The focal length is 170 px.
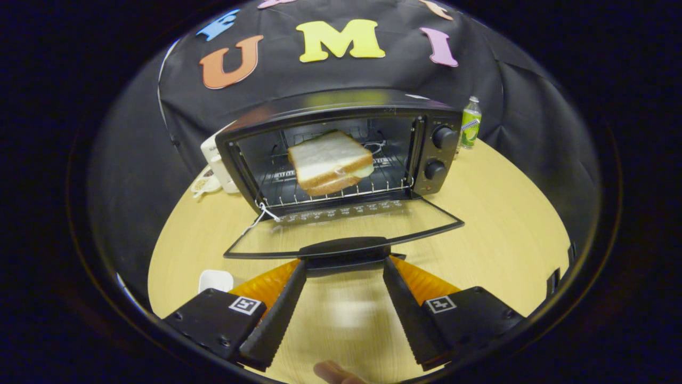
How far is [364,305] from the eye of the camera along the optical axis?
0.169 meters

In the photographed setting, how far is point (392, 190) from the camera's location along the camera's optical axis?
0.286 meters

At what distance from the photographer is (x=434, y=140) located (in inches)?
7.60

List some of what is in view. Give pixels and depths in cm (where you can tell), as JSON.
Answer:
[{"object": "green bottle", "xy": [470, 122]}, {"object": "white appliance", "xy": [213, 154], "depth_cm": 26.2}, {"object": "small white dish", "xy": [215, 280], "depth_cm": 14.8}, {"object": "black toaster oven", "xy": [341, 111], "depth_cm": 15.2}, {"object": "round wooden table", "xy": [495, 213]}, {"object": "wire rack", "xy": [383, 184]}]

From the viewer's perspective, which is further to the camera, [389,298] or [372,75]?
[372,75]

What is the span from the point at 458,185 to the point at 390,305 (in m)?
0.289

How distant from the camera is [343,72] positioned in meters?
0.489

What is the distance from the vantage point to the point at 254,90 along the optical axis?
1.570 feet

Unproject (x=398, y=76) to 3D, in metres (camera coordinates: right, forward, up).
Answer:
(0.207, 0.500, 0.552)

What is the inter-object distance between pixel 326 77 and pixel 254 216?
1.964 feet

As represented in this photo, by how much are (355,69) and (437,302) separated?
0.749 meters

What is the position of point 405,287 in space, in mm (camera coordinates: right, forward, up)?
(38, 95, -65)

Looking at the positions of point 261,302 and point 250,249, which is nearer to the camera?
point 261,302

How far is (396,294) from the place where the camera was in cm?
10.2

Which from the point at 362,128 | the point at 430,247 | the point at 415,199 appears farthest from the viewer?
the point at 362,128

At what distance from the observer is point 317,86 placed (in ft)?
1.685

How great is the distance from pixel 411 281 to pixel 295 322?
155mm

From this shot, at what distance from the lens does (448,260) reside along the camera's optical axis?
203mm
